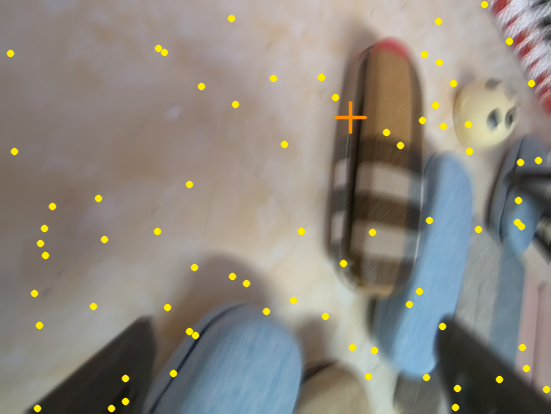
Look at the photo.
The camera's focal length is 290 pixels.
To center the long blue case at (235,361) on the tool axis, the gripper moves 2.4 cm to the left and 2.9 cm down.
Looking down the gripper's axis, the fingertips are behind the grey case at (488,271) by 13.0 cm.
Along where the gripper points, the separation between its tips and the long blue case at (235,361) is 0.9 cm.
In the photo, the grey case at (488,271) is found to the right of the gripper.
